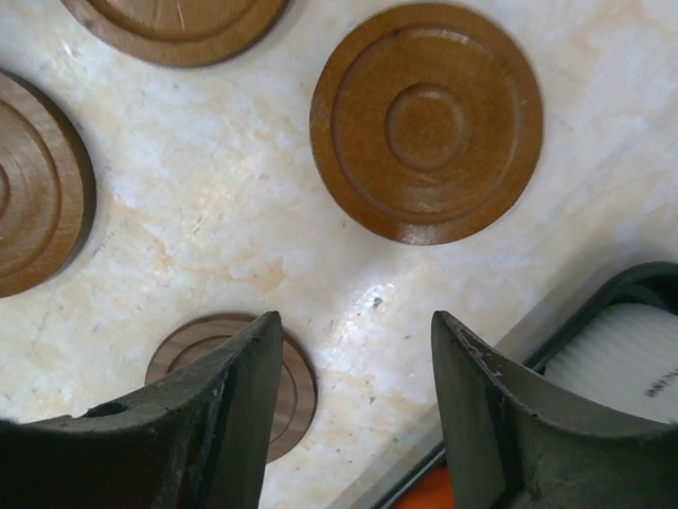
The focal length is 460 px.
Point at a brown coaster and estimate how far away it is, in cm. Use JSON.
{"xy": [426, 117], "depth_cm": 21.6}
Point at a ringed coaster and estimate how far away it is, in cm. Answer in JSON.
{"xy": [201, 336], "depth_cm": 23.2}
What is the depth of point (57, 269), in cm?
21.7
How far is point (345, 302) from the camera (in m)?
0.24
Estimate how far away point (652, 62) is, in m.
0.22
